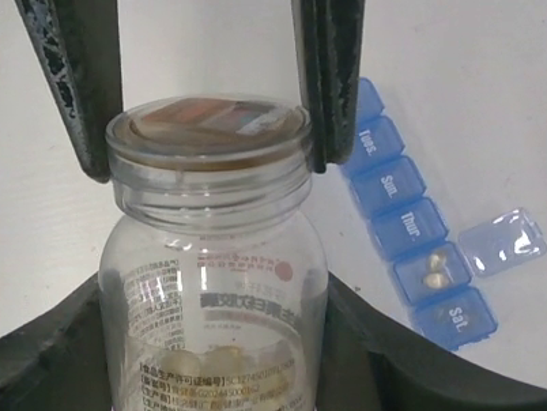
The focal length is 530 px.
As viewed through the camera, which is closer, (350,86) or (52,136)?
(350,86)

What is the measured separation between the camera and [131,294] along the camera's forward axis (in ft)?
0.339

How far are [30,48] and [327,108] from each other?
35.3cm

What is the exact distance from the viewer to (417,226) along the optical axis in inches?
12.38

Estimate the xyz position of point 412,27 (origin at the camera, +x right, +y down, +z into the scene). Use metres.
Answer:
(0.095, -0.123, 0.378)

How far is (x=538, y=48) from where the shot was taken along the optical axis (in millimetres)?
373

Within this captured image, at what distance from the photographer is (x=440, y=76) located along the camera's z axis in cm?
36.7

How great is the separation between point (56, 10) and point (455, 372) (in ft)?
0.274

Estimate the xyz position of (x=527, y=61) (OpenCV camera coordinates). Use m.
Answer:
(0.168, -0.095, 0.370)

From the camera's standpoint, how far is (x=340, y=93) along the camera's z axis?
0.310 ft

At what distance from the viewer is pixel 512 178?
34.7cm

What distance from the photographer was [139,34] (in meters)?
0.379

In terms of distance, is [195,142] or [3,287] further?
[3,287]

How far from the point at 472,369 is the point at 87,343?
0.228ft

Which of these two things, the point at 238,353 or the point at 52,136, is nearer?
the point at 238,353

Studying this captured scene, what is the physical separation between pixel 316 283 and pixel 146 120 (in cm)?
4.8

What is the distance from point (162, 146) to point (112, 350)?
0.165 ft

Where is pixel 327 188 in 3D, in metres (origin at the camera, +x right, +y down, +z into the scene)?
(0.034, -0.011, 0.346)

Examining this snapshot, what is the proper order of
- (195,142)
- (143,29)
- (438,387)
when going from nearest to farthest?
(438,387), (195,142), (143,29)

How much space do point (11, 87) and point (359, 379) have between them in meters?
0.362

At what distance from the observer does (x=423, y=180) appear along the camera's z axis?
324mm

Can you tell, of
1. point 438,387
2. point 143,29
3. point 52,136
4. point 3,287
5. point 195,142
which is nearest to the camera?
point 438,387

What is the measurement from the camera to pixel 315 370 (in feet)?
0.396
